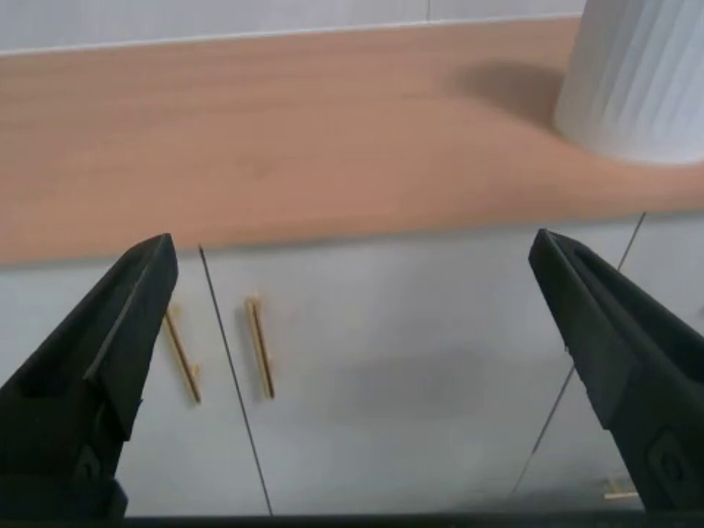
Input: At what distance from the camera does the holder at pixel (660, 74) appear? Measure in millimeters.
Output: 405 mm
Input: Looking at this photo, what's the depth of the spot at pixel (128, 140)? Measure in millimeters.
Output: 490 mm
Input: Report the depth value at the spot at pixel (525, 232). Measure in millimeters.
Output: 410 mm
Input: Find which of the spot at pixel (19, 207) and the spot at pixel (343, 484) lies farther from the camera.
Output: the spot at pixel (343, 484)
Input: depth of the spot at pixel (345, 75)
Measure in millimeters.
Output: 642 mm
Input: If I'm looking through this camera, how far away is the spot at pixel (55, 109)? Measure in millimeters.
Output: 563 mm
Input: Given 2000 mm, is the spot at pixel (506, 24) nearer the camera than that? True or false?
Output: true
